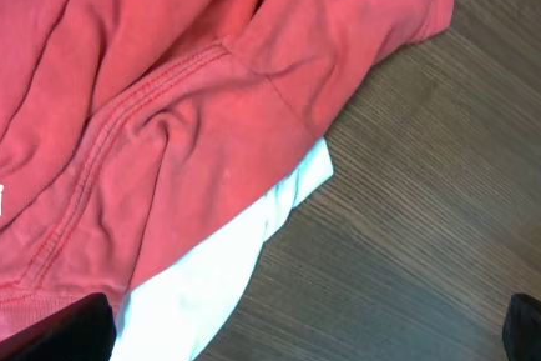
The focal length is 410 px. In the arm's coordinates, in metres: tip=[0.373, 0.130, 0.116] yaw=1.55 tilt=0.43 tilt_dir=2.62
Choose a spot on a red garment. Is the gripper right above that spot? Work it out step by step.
Red garment: at (125, 103)
Going straight down, the gripper lands at: (261, 216)
Offset right in the image ~ -0.061 m
Offset up in the image ~ 0.056 m
Image right, in the arm's axes = (cos(yaw), sin(yaw)) = (cos(1.55), sin(1.55)) = (0.021, 1.000)
Image up, in the arm's axes = (-sin(yaw), cos(yaw)) = (-1.000, 0.021)
Move = offset right * image right + offset up * image up = -0.061 * (0.021, 1.000) + 0.056 * (-1.000, 0.021) = (-0.057, -0.060) m
Goal = tip + move = (0.373, 0.130) + (-0.057, -0.060) = (0.316, 0.070) m
Length of the move = sqrt((-0.057)**2 + (-0.060)**2) = 0.083 m
Lined up (within 0.02 m)? 0.083 >= 0.02, so no
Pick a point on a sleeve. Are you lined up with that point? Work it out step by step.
Sleeve: at (363, 3)
Going straight down, the gripper lands at: (261, 216)
Offset right in the image ~ 0.048 m
Offset up in the image ~ 0.106 m
Image right, in the arm's axes = (cos(yaw), sin(yaw)) = (cos(1.55), sin(1.55)) = (0.021, 1.000)
Image up, in the arm's axes = (-sin(yaw), cos(yaw)) = (-1.000, 0.021)
Move = offset right * image right + offset up * image up = 0.048 * (0.021, 1.000) + 0.106 * (-1.000, 0.021) = (-0.105, 0.050) m
Goal = tip + move = (0.373, 0.130) + (-0.105, 0.050) = (0.268, 0.180) m
Length of the move = sqrt((-0.105)**2 + 0.050**2) = 0.116 m
Lined up (within 0.02 m)? 0.116 >= 0.02, so no
